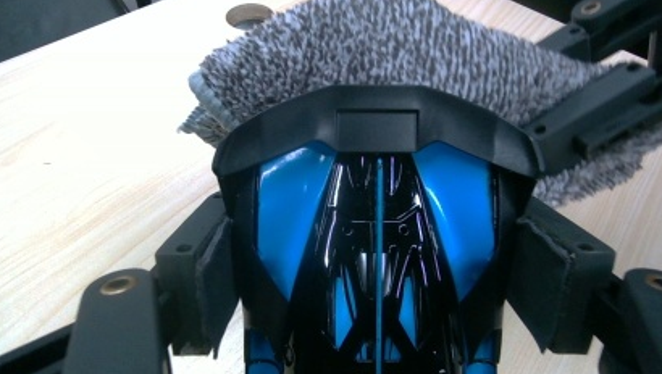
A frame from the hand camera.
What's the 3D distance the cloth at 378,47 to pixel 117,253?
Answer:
19.9 cm
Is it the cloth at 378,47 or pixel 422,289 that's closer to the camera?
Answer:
pixel 422,289
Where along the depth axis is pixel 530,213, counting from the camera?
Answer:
7.7 cm
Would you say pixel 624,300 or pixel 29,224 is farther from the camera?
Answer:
pixel 29,224
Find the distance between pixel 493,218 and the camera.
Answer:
7.5 cm
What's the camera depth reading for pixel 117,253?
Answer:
21.1 cm
